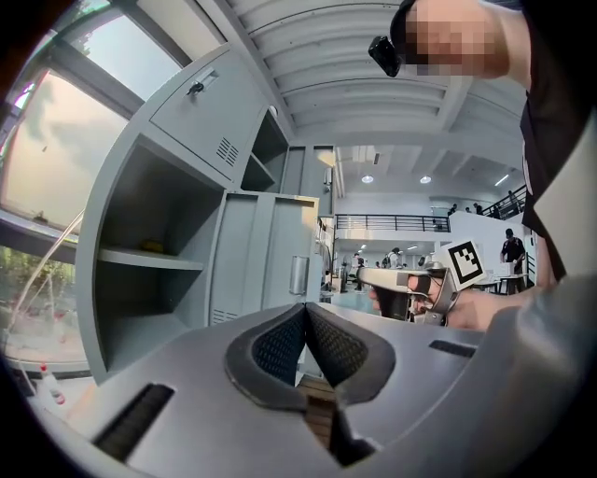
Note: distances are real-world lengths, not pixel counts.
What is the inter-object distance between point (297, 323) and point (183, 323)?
51.6 centimetres

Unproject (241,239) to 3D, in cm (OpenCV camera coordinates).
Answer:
(-15.2, 0.7, 34.3)

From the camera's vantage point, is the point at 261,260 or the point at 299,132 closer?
the point at 261,260

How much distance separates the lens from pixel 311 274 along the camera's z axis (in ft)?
1.069

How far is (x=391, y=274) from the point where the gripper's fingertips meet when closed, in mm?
138

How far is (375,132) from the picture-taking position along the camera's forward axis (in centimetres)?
124.0

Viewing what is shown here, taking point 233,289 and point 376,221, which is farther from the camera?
point 376,221

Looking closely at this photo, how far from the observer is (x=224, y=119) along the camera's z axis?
11.91 inches

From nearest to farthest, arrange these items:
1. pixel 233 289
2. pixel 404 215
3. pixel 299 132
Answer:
1. pixel 233 289
2. pixel 299 132
3. pixel 404 215

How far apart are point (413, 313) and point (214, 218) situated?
50.0 centimetres

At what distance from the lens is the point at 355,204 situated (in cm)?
631.5

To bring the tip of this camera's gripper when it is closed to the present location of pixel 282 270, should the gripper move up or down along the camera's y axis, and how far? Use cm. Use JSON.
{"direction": "down", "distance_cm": 2.9}

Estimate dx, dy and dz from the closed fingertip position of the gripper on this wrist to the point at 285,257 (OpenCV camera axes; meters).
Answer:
(-0.044, -0.003, 0.232)

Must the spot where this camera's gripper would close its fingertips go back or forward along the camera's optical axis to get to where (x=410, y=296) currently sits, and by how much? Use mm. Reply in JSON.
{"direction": "forward", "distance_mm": 71}

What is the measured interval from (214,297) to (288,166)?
0.667 m

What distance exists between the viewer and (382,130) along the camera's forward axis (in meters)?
1.199

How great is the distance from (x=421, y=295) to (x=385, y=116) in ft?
6.527

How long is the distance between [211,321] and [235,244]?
0.218 metres

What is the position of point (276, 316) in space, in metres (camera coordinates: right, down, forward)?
(-0.016, 0.052, 0.084)

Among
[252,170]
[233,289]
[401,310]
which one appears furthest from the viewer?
[252,170]

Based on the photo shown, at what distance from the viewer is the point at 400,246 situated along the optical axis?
552.4 centimetres

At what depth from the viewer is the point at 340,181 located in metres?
5.658

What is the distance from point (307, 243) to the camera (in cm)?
34.4

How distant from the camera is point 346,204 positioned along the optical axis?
643.9cm

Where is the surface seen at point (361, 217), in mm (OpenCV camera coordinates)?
(2822, -905, 6206)

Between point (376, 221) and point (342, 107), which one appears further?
point (376, 221)

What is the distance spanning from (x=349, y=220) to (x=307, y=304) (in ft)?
21.921
